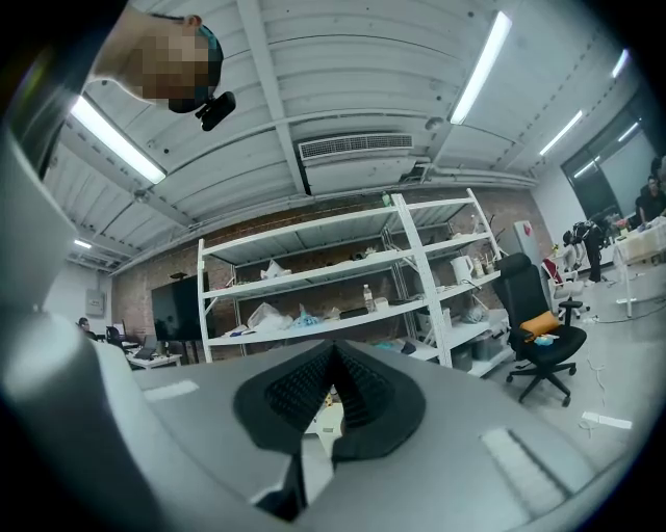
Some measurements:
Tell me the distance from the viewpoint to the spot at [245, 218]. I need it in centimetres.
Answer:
approximately 201.1 cm
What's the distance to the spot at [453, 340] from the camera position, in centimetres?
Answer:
approximately 104.5 cm
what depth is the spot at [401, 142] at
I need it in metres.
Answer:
approximately 1.387 m
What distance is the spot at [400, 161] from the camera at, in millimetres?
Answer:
approximately 1582 mm
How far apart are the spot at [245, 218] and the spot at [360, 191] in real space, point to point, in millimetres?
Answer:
approximately 1640 mm
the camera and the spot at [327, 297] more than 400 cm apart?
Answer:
no
